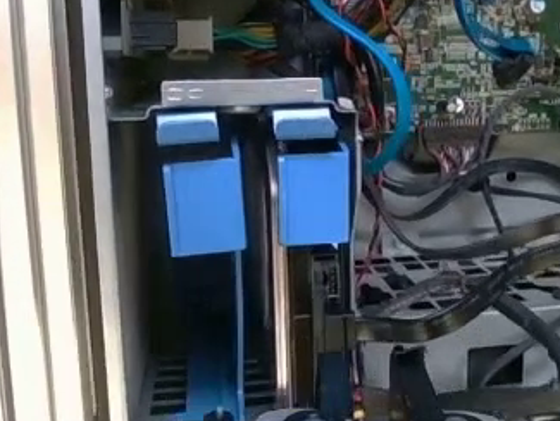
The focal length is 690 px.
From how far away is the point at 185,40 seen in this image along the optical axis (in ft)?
0.743

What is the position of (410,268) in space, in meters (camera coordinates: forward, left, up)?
(0.317, -0.061, -0.027)

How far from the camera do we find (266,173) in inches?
7.89

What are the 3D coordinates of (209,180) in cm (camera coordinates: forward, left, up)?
(18.8, 1.9, 0.8)

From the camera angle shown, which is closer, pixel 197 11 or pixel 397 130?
pixel 397 130

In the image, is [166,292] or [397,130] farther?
[166,292]

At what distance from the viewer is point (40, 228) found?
34.5 centimetres

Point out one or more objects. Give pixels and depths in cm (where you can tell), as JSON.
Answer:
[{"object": "disk", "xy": [309, 201], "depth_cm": 19.2}, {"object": "looping blue cable", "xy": [395, 71]}]

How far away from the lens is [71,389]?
0.362 meters

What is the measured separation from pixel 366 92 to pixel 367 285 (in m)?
0.087

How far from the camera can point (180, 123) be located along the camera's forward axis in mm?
181

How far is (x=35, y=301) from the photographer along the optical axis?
13.80 inches

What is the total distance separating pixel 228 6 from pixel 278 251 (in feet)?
0.476

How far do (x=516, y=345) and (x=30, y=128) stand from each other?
0.244m

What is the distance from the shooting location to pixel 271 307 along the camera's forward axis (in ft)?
0.691

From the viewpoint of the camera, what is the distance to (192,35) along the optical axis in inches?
8.99

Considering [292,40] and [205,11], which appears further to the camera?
[205,11]

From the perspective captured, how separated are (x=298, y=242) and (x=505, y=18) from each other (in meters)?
0.197
